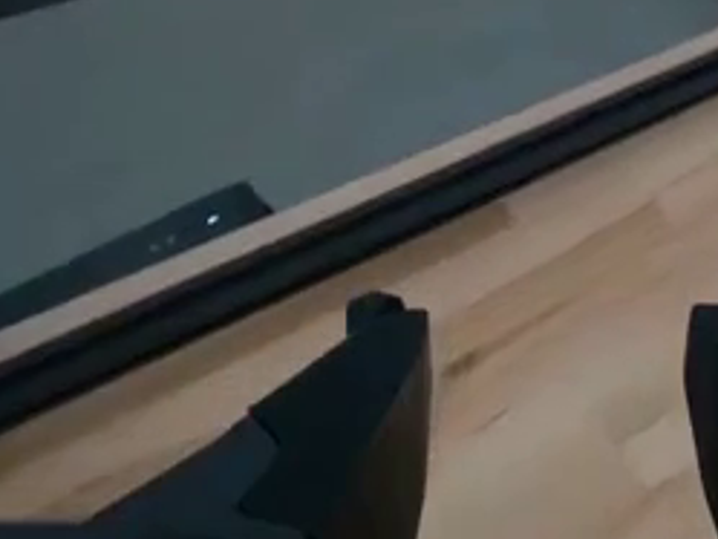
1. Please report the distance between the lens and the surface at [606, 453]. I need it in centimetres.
41.0 cm
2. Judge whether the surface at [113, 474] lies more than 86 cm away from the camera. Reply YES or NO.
NO
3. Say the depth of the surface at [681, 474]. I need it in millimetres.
409 mm
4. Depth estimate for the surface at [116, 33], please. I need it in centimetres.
160.3 cm
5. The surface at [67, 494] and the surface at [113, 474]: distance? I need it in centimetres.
1.8 cm
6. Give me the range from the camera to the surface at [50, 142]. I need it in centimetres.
148.0 cm
